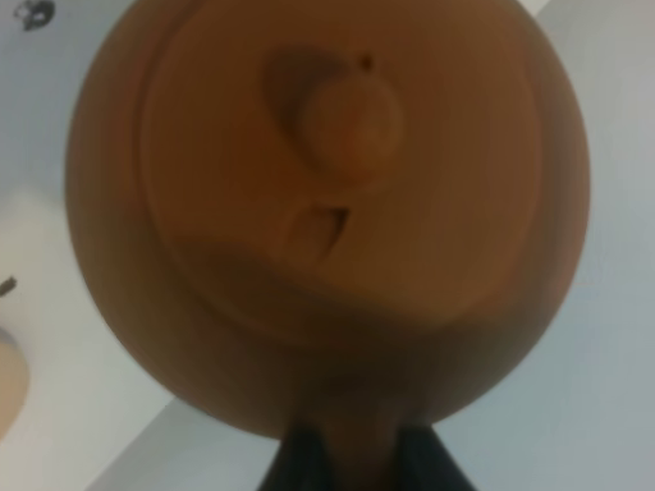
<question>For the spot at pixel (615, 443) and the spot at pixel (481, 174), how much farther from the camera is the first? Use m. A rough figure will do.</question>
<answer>0.29</answer>
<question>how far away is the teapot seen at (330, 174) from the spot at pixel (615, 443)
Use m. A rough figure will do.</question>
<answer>0.35</answer>
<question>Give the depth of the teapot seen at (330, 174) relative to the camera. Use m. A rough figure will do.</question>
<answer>0.12</answer>
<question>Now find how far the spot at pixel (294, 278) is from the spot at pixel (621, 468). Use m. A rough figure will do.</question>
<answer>0.35</answer>
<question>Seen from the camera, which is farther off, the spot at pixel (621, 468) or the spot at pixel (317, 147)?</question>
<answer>spot at pixel (621, 468)</answer>
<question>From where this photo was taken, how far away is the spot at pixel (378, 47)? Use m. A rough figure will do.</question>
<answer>0.13</answer>
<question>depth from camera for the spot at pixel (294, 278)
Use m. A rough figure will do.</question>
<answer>0.12</answer>
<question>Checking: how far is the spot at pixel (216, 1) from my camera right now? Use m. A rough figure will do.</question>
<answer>0.13</answer>
